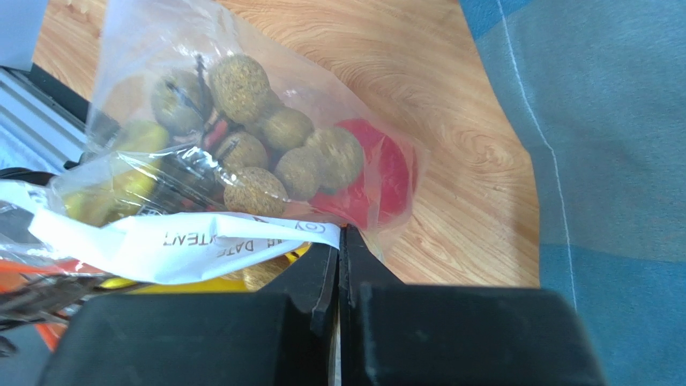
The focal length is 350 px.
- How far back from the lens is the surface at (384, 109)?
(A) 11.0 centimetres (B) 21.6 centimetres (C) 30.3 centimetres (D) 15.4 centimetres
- (C)
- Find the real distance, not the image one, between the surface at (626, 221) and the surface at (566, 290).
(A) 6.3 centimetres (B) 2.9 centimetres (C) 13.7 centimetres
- (A)
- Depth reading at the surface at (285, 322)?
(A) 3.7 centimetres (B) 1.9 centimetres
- (A)
